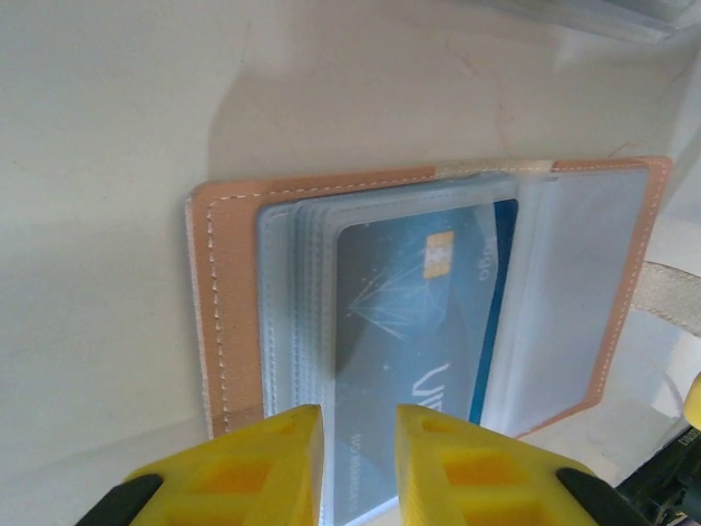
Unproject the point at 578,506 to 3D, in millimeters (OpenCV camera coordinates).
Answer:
(29, 31, 55)

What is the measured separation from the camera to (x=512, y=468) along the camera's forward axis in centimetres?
6.7

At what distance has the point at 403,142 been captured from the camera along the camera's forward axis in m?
0.103

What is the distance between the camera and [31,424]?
0.262 feet

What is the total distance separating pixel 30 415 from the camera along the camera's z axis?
0.260 ft

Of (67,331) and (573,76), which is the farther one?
(573,76)

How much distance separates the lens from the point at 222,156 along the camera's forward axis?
0.269 ft

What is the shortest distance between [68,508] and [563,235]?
144 millimetres

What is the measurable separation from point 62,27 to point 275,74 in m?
0.034

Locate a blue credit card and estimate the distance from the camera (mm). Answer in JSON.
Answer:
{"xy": [407, 353], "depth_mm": 108}

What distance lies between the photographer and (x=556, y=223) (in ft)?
0.426

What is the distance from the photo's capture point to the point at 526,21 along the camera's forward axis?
0.363ft

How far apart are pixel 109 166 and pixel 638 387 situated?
0.937 ft

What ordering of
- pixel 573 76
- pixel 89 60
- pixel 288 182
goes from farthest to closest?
pixel 573 76, pixel 288 182, pixel 89 60

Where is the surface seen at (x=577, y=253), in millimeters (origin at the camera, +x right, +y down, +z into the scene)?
(74, -3, 141)

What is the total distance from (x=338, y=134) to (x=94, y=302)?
0.189ft

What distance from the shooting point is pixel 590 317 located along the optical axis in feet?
0.521
